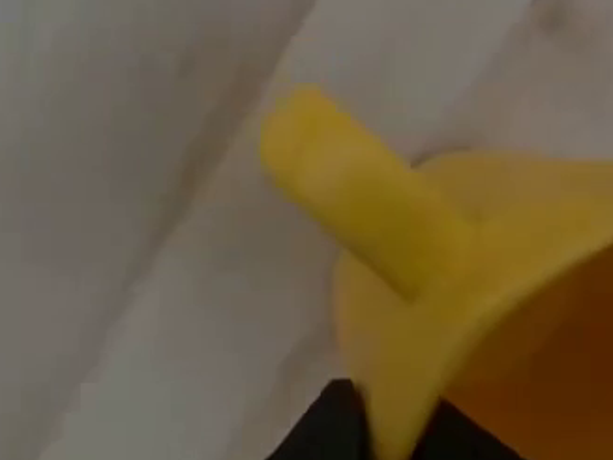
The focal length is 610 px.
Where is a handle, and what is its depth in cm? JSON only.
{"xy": [372, 199], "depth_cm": 8.4}
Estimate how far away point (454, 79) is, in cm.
16.5
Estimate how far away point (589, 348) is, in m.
0.158
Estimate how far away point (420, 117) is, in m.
0.167
